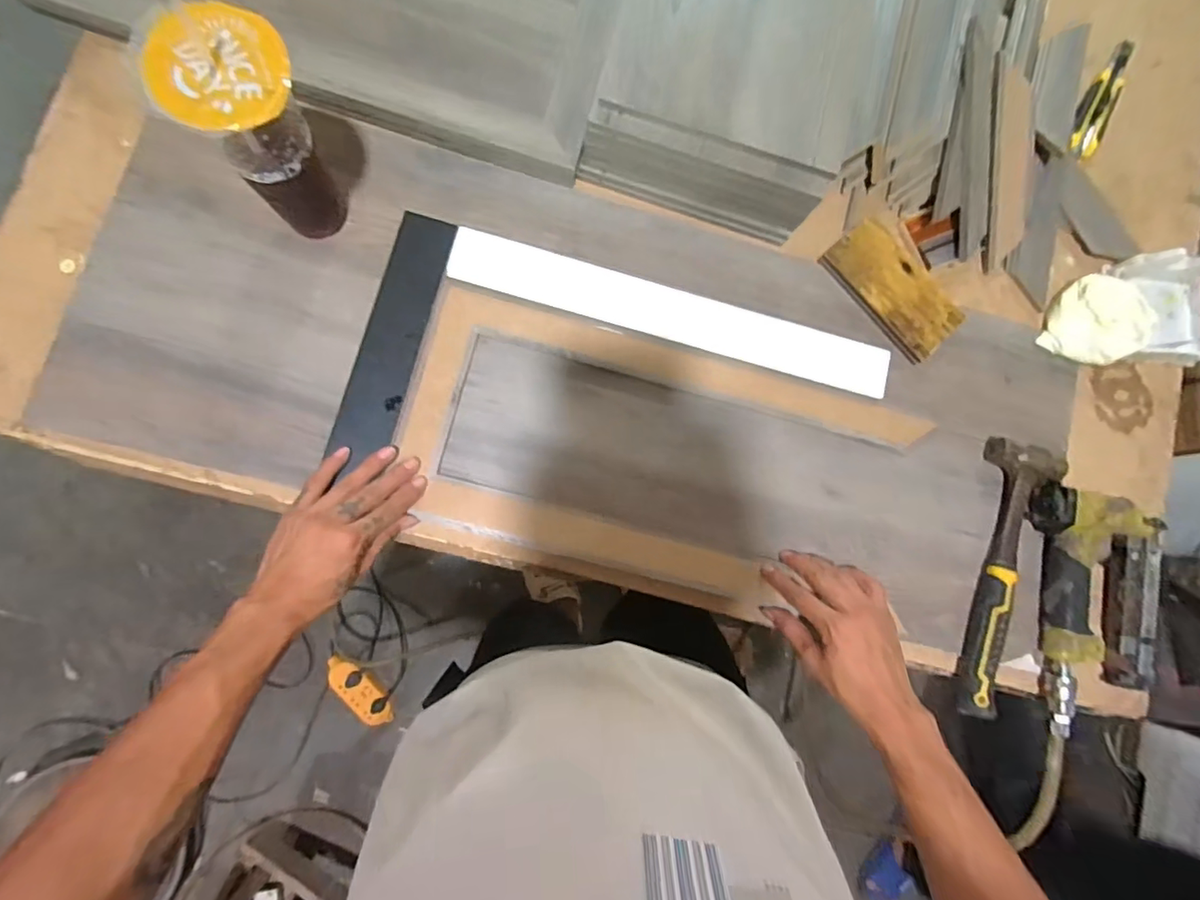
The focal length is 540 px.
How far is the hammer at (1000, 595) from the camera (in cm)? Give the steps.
Edge pixels: (1035, 446), (959, 713)
True size across the line of sight ≈ 28.2 cm
Apparent size = √((1035 − 959)² + (713 − 446)²) = 278 px
Distance = focal length × true size ÷ apparent size = 540 × 28.2 ÷ 278 = 54.8 cm
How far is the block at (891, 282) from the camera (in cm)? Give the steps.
Edge pixels: (847, 230), (946, 339)
True size across the line of sight ≈ 15.8 cm
Apparent size = √((946 − 847)² + (339 − 230)²) = 147 px
Distance = focal length × true size ÷ apparent size = 540 × 15.8 ÷ 147 = 58.0 cm
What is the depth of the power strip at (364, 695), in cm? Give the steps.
Edge pixels: (329, 657), (389, 722)
True size across the line of sight ≈ 20.3 cm
Apparent size = √((389 − 329)² + (722 − 657)²) = 88 px
Distance = focal length × true size ÷ apparent size = 540 × 20.3 ÷ 88 = 124.6 cm
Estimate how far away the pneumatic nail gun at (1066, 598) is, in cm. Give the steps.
Edge pixels: (1057, 482), (1058, 682)
True size across the line of sight ≈ 20.4 cm
Apparent size = √((1058 − 1057)² + (682 − 482)²) = 200 px
Distance = focal length × true size ÷ apparent size = 540 × 20.4 ÷ 200 = 55.1 cm
